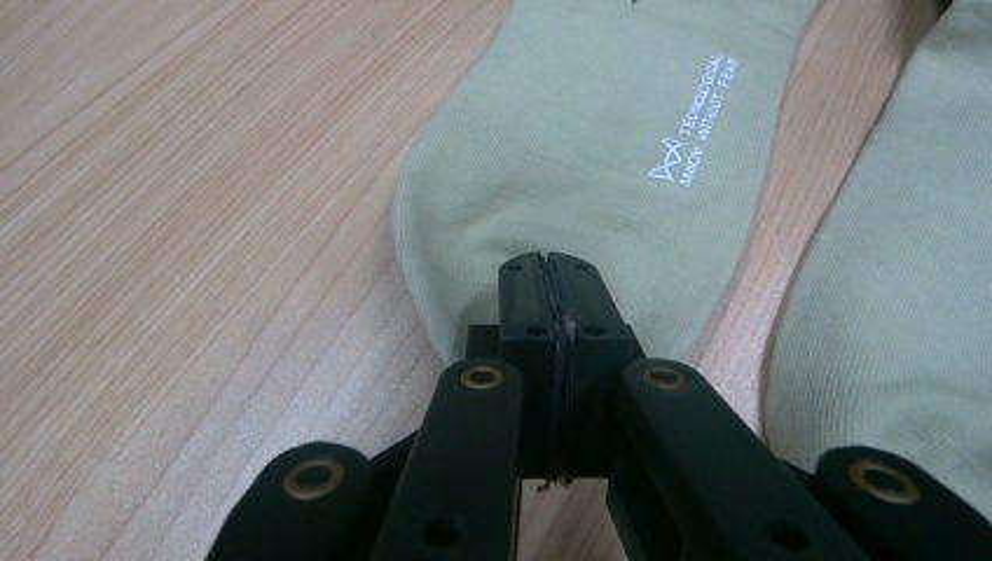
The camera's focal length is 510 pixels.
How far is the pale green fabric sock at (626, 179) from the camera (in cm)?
12.3
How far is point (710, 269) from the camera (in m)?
0.12
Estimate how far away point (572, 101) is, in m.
0.13
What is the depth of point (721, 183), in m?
0.12
